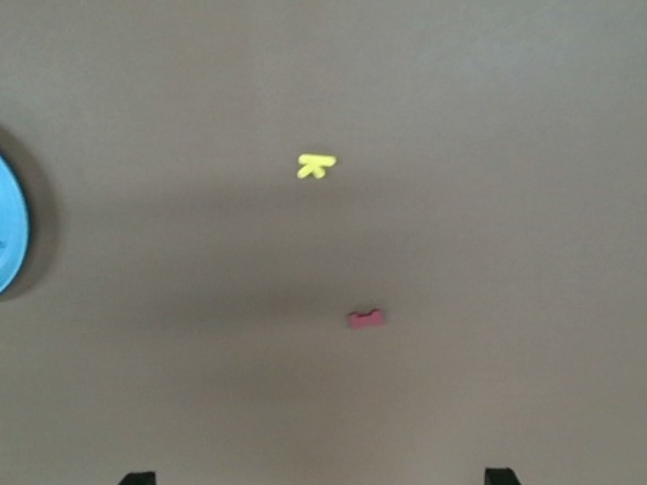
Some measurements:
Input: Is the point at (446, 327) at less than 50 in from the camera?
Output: yes
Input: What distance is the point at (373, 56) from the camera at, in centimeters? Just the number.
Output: 50.8
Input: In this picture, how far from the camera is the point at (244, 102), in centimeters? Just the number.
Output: 53.1
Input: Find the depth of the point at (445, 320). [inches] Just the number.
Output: 22.0
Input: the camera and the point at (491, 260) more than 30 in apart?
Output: no
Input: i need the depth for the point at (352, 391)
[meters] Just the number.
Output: 0.588
